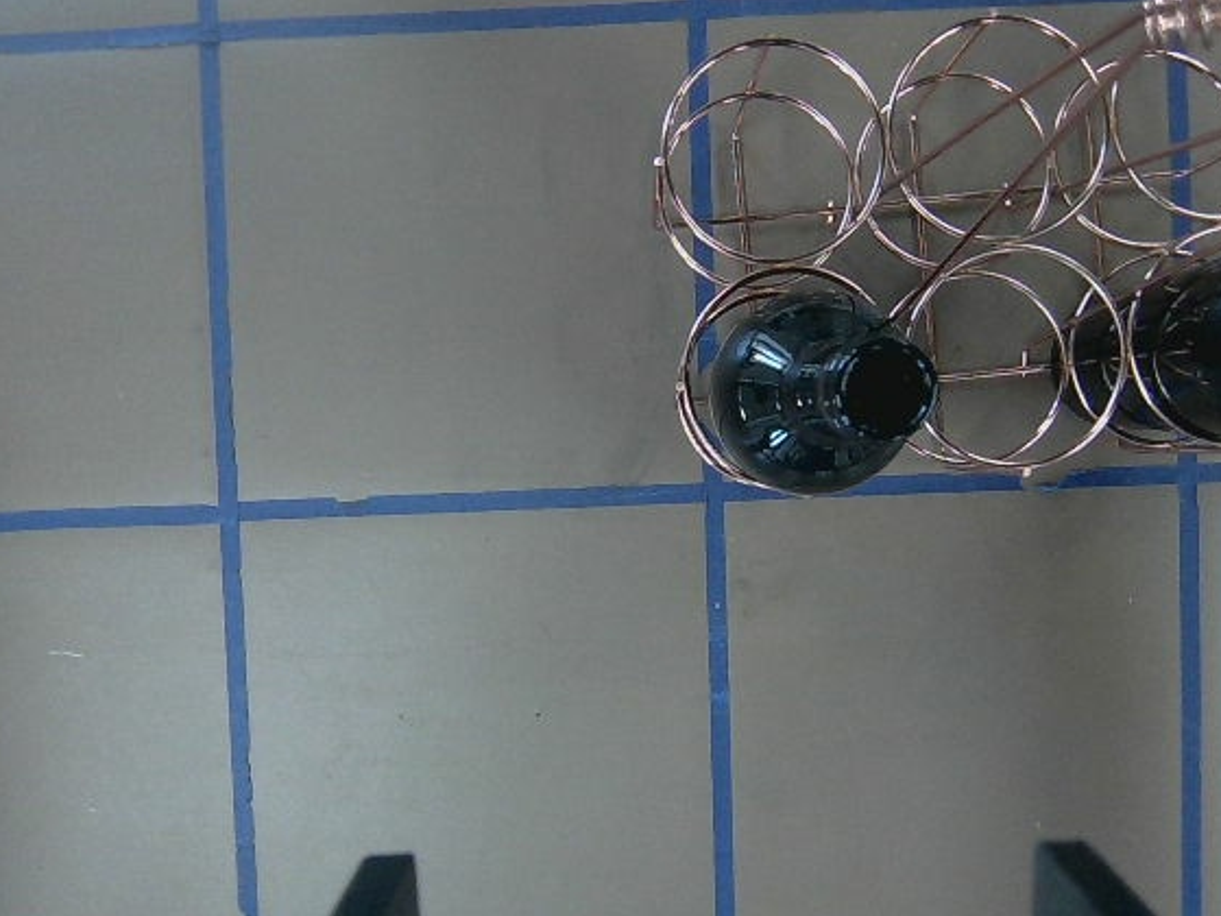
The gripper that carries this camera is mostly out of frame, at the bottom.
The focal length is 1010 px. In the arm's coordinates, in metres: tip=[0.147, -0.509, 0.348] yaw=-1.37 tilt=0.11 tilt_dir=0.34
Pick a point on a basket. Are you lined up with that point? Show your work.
Basket: pixel (964, 214)
Going straight down, the gripper lands at: (682, 625)
Error right in the picture ≈ 0.145 m
Error up in the picture ≈ 0.202 m
Picture right, in the arm's axes = (cos(yaw), sin(yaw)) = (cos(-1.37), sin(-1.37)) = (0.199, -0.980)
Picture up, in the arm's axes = (-sin(yaw), cos(yaw)) = (0.980, 0.199)
Move = error right * picture right + error up * picture up = 0.145 * (0.199, -0.980) + 0.202 * (0.980, 0.199) = (0.227, -0.102) m
New position = tip + move = (0.147, -0.509) + (0.227, -0.102) = (0.374, -0.611) m
Distance to move = sqrt(0.227^2 + (-0.102)^2) = 0.249 m
Lined up (within 0.02 m)? 0.249 >= 0.02, so no
